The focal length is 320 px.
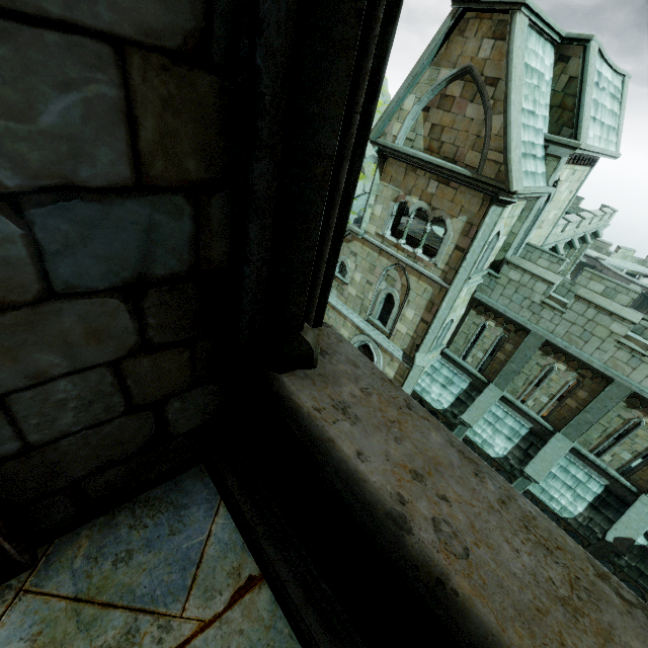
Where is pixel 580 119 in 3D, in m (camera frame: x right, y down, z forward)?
(8.91, -7.08, 11.24)

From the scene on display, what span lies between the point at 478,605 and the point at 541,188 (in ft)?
46.9

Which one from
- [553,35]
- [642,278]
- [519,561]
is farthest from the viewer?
[642,278]

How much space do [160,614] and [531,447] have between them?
682 inches

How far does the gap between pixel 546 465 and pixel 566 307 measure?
680 centimetres

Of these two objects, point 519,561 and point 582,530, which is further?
point 582,530

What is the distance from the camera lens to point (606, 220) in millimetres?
27438

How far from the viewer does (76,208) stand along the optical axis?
2.90 feet

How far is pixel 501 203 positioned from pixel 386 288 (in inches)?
252

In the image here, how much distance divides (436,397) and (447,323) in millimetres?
4103

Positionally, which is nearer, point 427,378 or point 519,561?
point 519,561

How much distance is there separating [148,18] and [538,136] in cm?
1483

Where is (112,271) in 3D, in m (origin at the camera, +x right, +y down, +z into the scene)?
(-0.67, -0.17, 1.03)

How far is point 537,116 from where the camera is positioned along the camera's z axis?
11352 mm

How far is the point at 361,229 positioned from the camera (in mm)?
16250

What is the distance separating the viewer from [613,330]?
463 inches

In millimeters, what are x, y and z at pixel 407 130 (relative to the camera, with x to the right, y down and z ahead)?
(3352, -7780, 13000)

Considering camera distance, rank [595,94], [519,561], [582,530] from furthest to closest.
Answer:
[582,530] → [595,94] → [519,561]

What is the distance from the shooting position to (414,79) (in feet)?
39.0

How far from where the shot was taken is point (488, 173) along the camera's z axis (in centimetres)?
1111

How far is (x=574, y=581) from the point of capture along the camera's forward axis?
109cm

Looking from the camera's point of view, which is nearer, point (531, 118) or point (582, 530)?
point (531, 118)

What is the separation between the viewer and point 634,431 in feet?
40.1
